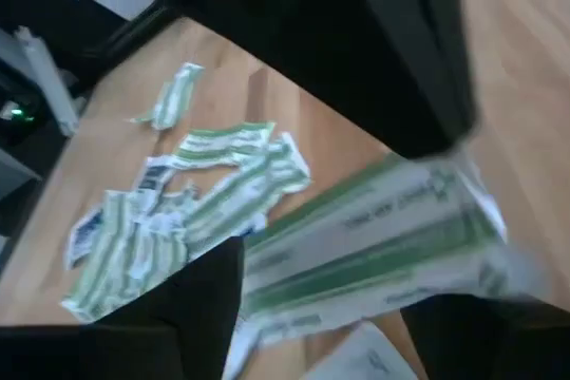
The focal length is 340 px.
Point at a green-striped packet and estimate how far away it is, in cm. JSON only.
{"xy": [172, 103], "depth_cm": 31.4}
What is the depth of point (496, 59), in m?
0.148
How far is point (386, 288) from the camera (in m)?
0.083
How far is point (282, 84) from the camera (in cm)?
23.3
